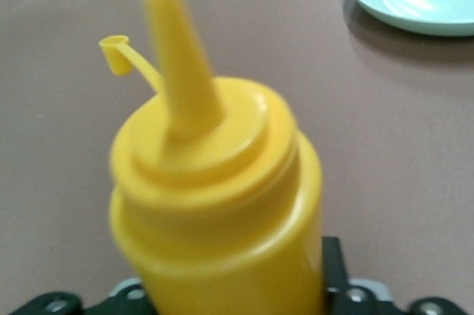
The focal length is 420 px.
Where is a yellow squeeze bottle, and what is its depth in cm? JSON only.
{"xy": [215, 208], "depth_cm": 8.0}
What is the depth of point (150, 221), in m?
0.084
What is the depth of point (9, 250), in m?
0.278
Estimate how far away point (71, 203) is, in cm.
29.3
